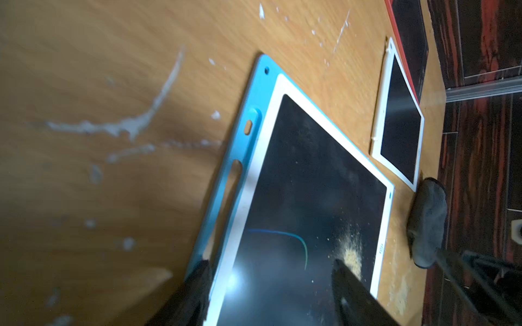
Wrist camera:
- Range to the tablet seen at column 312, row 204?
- 15.7 centimetres.
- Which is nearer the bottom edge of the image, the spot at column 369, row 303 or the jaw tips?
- The spot at column 369, row 303.
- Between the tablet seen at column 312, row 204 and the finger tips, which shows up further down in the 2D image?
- The finger tips.
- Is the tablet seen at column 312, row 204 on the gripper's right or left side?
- Right.
